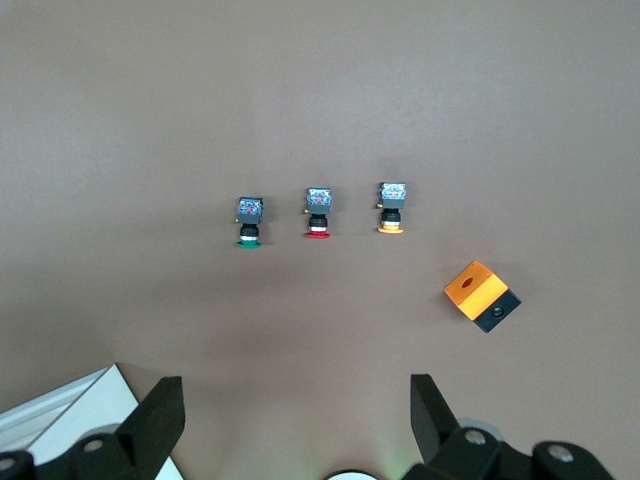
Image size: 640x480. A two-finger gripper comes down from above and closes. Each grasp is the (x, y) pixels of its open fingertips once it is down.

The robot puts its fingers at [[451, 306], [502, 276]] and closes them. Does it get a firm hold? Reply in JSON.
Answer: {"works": true}

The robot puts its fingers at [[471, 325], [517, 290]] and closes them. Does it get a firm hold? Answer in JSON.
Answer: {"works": true}

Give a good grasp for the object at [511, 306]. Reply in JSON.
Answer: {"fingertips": [[455, 309], [508, 282]]}

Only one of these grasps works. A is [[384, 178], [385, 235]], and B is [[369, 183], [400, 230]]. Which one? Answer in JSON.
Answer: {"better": "A", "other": "slips"}

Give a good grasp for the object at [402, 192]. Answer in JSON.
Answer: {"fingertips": [[373, 206], [406, 207]]}

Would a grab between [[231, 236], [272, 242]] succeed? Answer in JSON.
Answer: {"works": true}

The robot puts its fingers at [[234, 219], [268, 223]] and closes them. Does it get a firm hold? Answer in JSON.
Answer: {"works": true}

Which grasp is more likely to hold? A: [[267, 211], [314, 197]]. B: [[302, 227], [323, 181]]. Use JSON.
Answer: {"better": "B", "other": "finger_hits_object"}

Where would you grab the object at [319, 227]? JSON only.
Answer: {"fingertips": [[303, 211], [335, 212]]}

